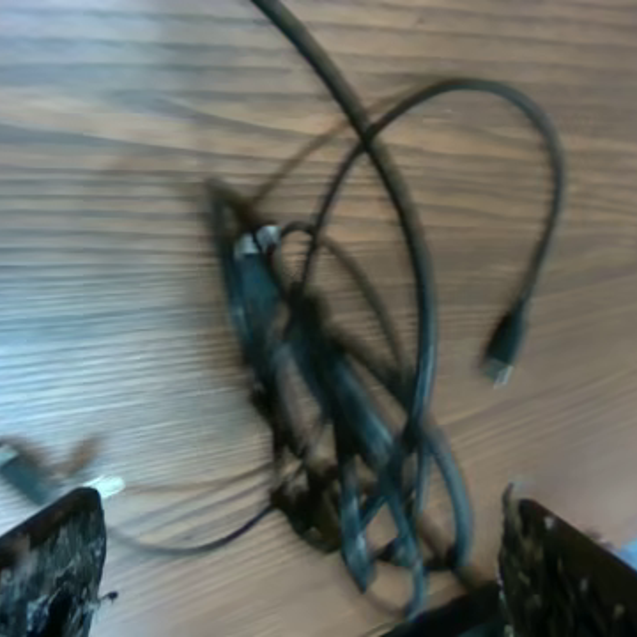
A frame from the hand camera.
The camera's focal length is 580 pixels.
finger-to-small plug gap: 26 cm
